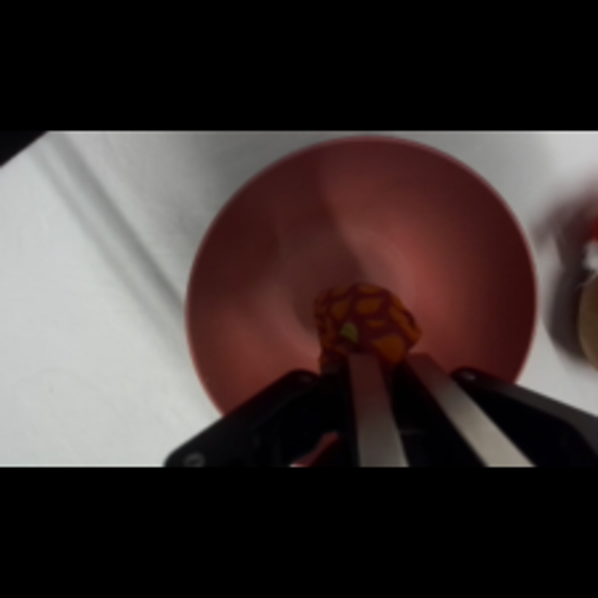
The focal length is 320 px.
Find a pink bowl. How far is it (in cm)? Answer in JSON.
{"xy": [412, 220], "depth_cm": 19.3}
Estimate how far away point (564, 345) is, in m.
0.224
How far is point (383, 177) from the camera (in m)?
0.169
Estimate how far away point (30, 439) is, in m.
0.245
